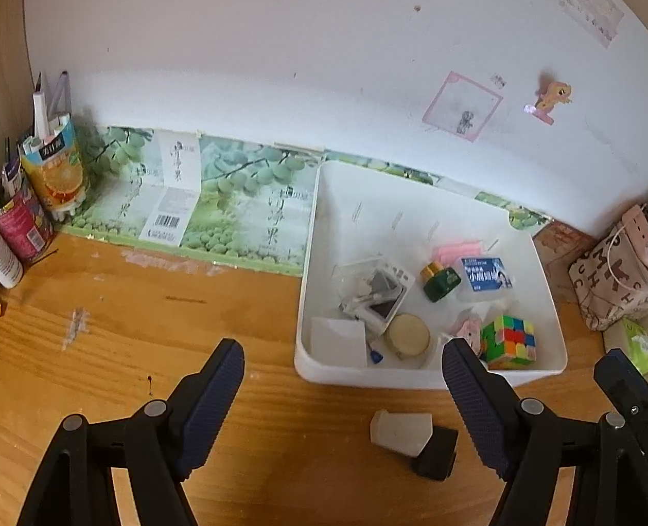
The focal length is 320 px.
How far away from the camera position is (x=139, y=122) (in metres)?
0.302

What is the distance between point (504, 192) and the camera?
1.215ft

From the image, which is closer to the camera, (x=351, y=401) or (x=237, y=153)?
(x=351, y=401)

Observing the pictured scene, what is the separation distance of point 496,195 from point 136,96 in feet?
1.530

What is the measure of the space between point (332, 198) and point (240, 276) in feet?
0.498

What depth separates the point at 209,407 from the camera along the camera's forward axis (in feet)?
0.266

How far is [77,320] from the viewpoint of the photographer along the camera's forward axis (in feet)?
0.863

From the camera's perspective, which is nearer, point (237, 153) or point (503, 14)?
point (503, 14)

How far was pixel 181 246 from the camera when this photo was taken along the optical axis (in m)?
0.344

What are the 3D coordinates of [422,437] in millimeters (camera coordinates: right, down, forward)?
(93, 168, 260)

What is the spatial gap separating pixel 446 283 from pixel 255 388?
241 mm

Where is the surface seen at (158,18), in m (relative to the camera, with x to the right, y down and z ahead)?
(-0.165, -0.235, 0.206)

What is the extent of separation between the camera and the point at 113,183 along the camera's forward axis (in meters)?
0.370

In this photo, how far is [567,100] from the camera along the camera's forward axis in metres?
0.233

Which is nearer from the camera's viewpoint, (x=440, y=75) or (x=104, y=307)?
(x=440, y=75)

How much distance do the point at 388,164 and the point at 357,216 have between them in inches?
3.50

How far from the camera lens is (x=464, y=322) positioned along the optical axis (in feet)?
1.156

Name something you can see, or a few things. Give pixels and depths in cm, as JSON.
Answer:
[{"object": "white block", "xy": [400, 433], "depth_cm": 25.8}, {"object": "desk", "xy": [81, 378], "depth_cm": 23.3}, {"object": "black plug", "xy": [435, 451], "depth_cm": 25.2}, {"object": "white bin", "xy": [420, 376], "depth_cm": 24.6}, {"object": "cube", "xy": [508, 343], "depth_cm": 30.2}]
